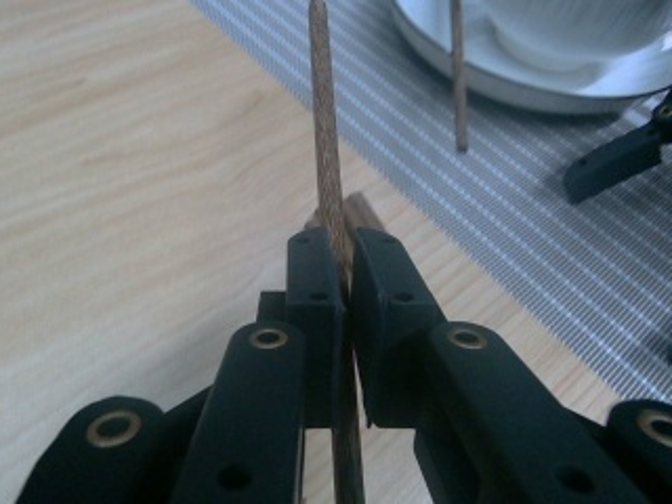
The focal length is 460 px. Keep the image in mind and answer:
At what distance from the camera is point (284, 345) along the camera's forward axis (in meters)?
0.070

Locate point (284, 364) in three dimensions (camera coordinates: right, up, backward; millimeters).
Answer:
(-8, -16, -66)

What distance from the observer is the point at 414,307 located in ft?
0.255

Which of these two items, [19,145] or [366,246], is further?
[19,145]

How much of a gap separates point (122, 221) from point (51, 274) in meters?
0.035

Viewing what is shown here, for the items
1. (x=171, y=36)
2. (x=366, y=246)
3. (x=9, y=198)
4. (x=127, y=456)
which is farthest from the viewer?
(x=171, y=36)

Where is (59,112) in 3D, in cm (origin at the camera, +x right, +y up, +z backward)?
(-14.0, 7.1, -21.9)

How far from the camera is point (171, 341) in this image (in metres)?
0.163

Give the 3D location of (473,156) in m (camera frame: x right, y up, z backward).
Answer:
(0.070, 0.049, -0.240)

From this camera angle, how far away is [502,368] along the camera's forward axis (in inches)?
2.63

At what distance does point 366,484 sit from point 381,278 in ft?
0.308

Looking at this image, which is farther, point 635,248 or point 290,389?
point 635,248

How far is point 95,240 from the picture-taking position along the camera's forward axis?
0.594 feet

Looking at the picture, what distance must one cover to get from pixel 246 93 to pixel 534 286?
0.563 ft

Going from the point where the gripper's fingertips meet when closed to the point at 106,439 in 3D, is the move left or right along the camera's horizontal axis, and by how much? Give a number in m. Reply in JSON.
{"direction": "left", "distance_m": 0.028}

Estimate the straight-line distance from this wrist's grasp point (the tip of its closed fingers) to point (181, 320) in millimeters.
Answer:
82

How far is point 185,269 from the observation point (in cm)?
18.0

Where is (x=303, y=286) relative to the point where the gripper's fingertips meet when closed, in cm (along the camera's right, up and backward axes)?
(-0.6, 0.1, 3.2)

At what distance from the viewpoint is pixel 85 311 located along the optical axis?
6.45 inches

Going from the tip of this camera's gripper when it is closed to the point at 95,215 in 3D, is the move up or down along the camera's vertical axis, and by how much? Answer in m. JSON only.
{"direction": "up", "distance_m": 0.023}

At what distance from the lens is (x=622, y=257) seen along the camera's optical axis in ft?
0.708

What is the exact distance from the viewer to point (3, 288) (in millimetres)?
164

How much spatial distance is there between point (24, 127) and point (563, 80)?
29.2cm

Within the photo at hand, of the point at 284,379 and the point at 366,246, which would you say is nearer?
the point at 284,379

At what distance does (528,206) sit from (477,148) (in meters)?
0.041

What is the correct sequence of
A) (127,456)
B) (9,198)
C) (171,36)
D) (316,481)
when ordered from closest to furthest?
(127,456) → (316,481) → (9,198) → (171,36)
